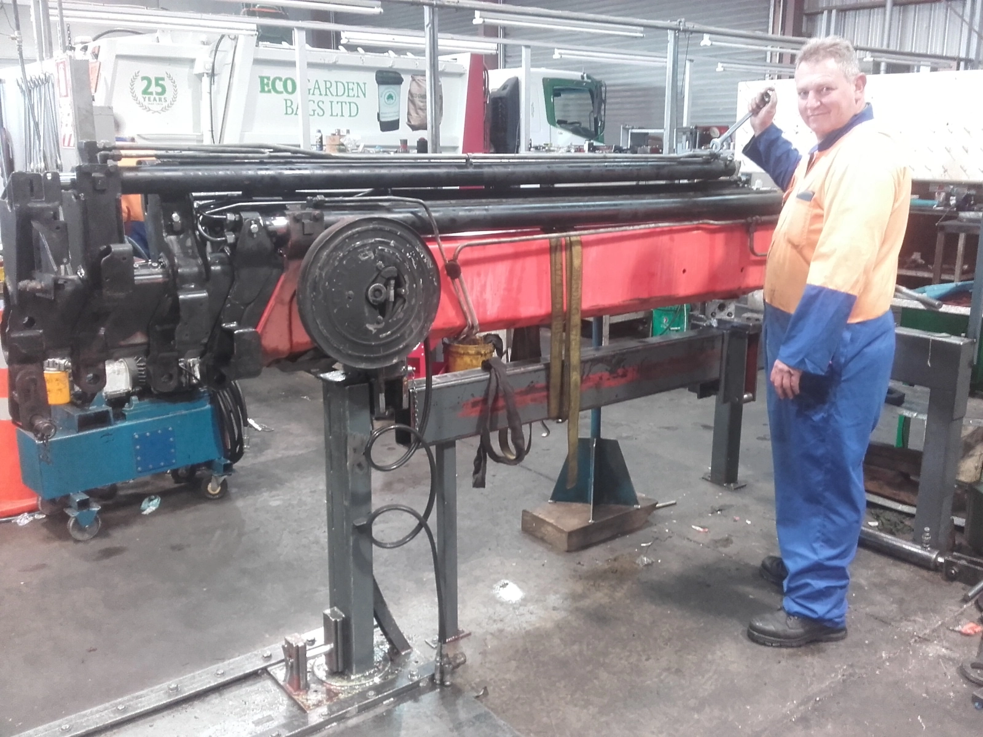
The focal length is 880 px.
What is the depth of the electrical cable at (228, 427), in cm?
401.5
